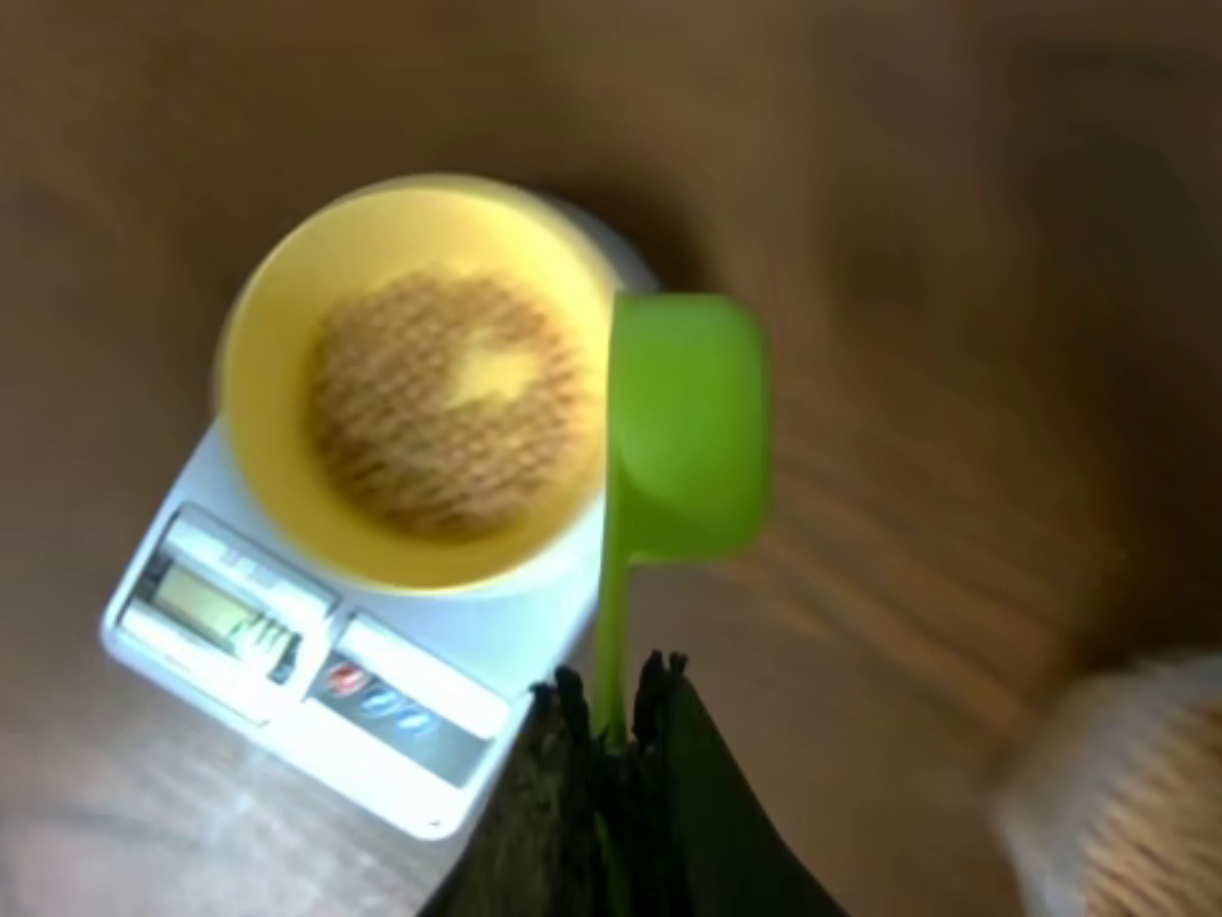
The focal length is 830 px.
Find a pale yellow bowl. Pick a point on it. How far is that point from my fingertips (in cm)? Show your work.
Where the fingertips would meet: at (588, 757), depth ≈ 9.5 cm
Pale yellow bowl: at (431, 220), depth ≈ 25.5 cm
Ahead = object depth - fingertip depth = 25.5 - 9.5 = 16.0 cm
Right of the fingertips ≈ -4.9 cm
Down from the fingertips ≈ -10.7 cm
Straight-line distance = sqrt(ahead^2 + right^2 + down^2) = sqrt(16.0^2 + (-4.9)^2 + (-10.7)^2) = 19.9 cm
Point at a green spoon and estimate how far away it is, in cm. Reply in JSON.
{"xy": [686, 508], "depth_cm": 10.8}
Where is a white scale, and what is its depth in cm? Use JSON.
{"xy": [370, 678], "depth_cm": 29.8}
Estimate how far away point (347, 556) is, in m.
0.244
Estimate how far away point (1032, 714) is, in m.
0.318
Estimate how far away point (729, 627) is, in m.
0.319
